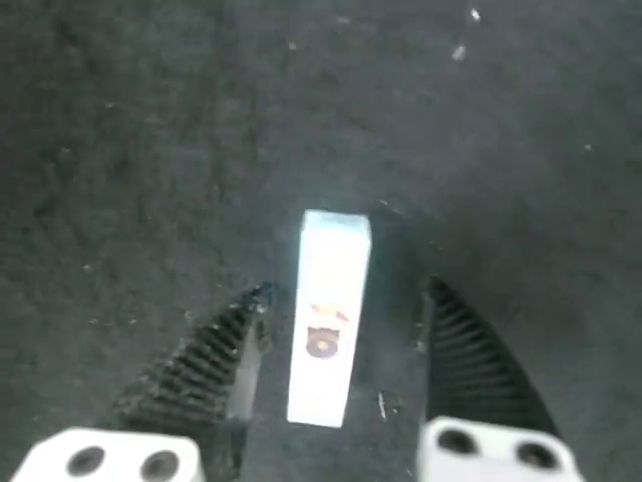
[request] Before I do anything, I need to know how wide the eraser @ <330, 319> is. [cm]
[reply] about 1.7 cm
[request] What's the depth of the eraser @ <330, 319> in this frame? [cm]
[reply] about 12.3 cm
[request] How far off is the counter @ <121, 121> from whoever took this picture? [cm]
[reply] about 11.2 cm
